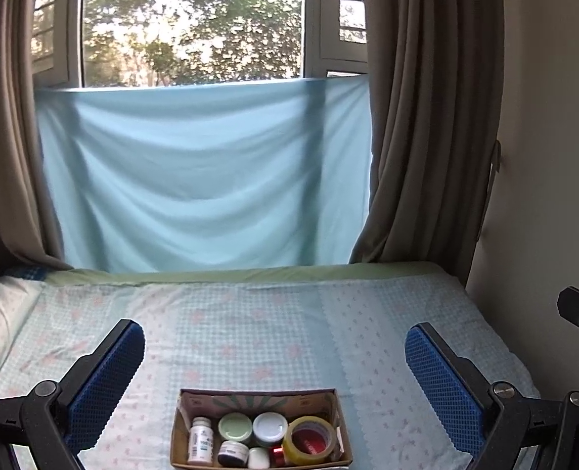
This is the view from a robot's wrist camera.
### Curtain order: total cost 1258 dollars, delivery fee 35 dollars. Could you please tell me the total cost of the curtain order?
1258 dollars.

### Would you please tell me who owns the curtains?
I can't tell from the photo.

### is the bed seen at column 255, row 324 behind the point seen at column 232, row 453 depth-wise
Yes.

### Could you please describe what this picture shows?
A gripper's two fingers are open in front of a cloth-covered surface with an open box of containers on it, and behind it is a window partly covered by a hanging cloth between two curtains.

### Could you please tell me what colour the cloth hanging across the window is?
The cloth hanging across the window is light blue.

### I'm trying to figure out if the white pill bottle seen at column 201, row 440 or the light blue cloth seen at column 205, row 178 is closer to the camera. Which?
The white pill bottle is the nearer one.

